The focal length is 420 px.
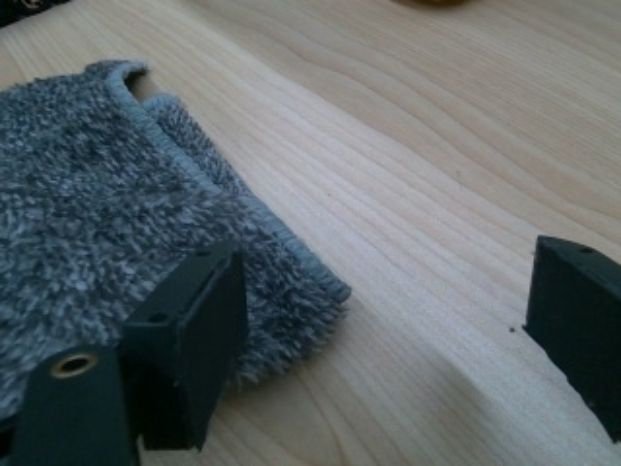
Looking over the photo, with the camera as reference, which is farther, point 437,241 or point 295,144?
point 295,144

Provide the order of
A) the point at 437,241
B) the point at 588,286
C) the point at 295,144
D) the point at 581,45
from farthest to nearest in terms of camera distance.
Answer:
the point at 581,45, the point at 295,144, the point at 437,241, the point at 588,286

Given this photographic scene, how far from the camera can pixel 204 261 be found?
82 millimetres

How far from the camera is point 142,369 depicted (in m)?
0.063

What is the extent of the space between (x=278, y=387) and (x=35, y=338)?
0.059m

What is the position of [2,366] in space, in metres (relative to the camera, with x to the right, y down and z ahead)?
(-0.062, 0.027, 0.091)

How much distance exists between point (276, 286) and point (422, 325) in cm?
5.4

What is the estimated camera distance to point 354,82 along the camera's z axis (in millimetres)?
193

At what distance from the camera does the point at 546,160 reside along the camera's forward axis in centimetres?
16.3

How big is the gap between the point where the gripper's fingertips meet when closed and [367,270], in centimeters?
2.9

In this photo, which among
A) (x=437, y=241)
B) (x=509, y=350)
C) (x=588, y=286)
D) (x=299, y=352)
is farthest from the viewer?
(x=437, y=241)

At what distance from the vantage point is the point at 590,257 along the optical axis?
7.6 cm

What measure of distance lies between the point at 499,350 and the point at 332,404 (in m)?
0.052

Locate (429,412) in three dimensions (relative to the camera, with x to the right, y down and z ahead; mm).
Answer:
(33, 50, 114)

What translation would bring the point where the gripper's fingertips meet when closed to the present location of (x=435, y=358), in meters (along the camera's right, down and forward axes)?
(0.018, 0.031, 0.011)

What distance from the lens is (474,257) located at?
14.0 cm

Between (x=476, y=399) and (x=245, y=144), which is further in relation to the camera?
(x=245, y=144)

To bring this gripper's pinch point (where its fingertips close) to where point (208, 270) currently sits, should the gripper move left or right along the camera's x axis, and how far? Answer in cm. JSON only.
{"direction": "left", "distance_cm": 3.8}

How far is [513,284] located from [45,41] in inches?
9.44

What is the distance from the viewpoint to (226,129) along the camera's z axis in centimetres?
17.9

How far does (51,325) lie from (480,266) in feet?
0.395

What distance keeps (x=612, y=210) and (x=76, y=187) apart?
18.2 cm

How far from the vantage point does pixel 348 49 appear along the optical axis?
208 millimetres

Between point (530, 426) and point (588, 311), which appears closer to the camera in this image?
point (588, 311)

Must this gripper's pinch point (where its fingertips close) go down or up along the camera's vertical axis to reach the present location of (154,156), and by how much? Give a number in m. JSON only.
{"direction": "up", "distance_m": 0.033}

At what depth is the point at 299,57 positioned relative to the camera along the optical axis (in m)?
0.205

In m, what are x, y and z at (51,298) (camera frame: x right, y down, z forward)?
(-0.056, 0.014, 0.097)
